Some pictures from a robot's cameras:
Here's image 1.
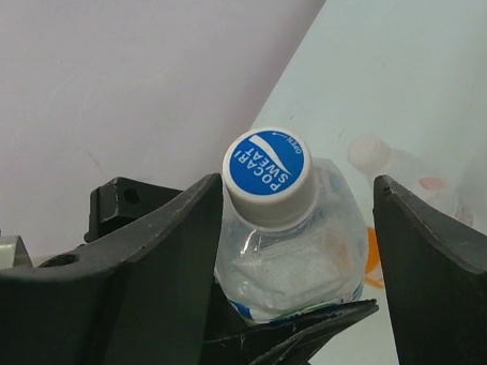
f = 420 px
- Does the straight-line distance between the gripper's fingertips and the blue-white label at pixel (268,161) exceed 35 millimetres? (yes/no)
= no
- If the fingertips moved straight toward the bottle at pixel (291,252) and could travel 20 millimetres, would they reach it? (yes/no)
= no
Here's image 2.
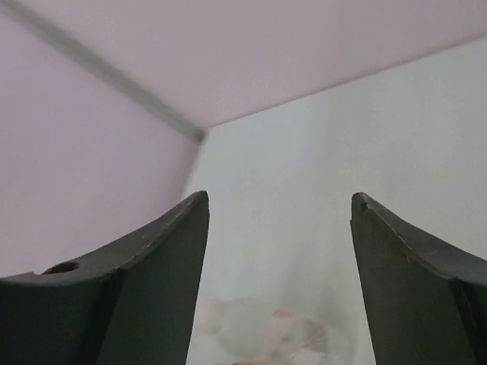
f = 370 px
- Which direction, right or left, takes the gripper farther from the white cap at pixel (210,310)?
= right
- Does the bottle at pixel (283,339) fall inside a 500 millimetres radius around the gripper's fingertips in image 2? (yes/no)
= yes
